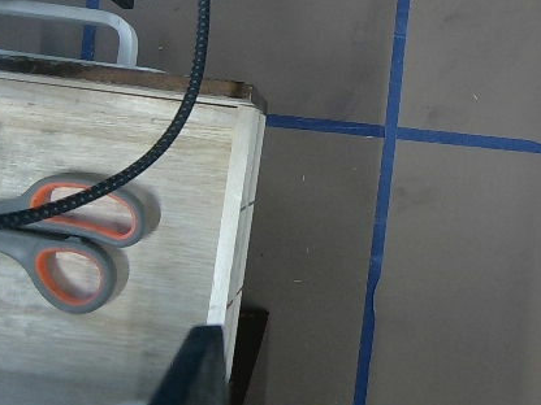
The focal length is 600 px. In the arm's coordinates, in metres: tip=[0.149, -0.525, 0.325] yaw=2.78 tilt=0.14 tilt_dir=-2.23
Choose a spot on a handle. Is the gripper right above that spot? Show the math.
Handle: at (48, 258)
Where the gripper would land: (359, 193)
Gap right in the image ≈ -0.191 m
Gap up in the image ≈ -0.022 m
Image right, in the arm's axes = (cos(yaw), sin(yaw)) = (cos(2.78), sin(2.78)) = (-0.935, 0.354)
Image up, in the arm's axes = (-sin(yaw), cos(yaw)) = (-0.354, -0.935)
Move = gap right × image right + gap up × image up = -0.191 × (-0.935, 0.354) + (-0.022) × (-0.354, -0.935) = (0.186, -0.047) m
New position = tip + move = (0.149, -0.525) + (0.186, -0.047) = (0.335, -0.572) m
Length of the move = √(0.186² + (-0.047)²) = 0.192 m
Lined up (within 0.02 m)? 0.192 ≥ 0.02, so no
